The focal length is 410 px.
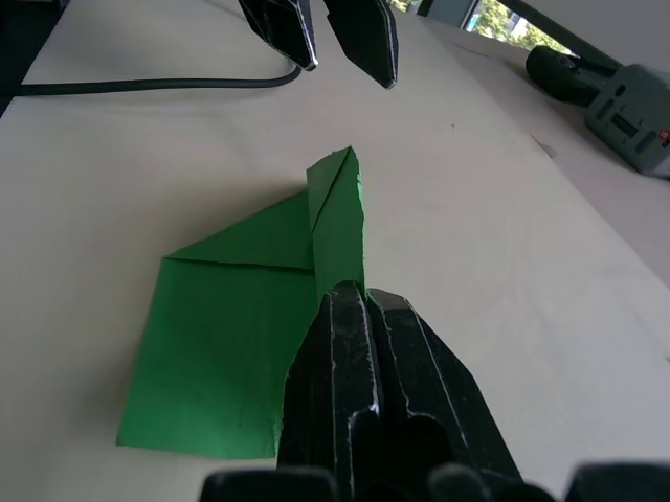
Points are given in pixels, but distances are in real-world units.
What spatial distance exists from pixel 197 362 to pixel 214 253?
5.1 cm

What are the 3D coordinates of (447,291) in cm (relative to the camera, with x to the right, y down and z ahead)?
(5.6, 2.1, 20.5)

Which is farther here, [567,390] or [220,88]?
[220,88]

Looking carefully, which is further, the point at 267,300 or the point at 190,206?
the point at 190,206

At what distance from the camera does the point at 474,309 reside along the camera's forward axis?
0.662 ft

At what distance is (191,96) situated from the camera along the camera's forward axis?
253 mm

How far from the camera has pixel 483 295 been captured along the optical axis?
210 mm

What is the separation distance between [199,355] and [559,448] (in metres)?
0.14

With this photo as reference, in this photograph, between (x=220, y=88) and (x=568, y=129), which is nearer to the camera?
(x=220, y=88)

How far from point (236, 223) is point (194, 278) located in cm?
3.8

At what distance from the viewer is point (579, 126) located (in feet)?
1.53

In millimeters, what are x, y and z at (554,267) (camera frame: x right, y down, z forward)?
(131, 11, 242)

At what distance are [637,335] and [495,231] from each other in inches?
3.65

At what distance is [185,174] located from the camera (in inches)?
8.06

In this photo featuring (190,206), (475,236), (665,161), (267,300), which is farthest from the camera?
(665,161)

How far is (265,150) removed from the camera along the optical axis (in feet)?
0.79

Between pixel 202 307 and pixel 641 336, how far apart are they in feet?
0.75

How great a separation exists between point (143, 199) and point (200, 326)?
0.07 metres

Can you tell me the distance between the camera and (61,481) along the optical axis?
106mm

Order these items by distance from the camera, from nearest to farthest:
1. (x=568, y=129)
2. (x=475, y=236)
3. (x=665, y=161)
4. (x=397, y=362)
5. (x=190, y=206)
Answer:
(x=397, y=362) → (x=190, y=206) → (x=475, y=236) → (x=665, y=161) → (x=568, y=129)

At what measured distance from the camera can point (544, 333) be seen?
0.667ft

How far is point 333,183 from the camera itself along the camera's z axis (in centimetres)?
13.9

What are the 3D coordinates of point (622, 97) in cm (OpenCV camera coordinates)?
(29.0, -15.3, 40.8)
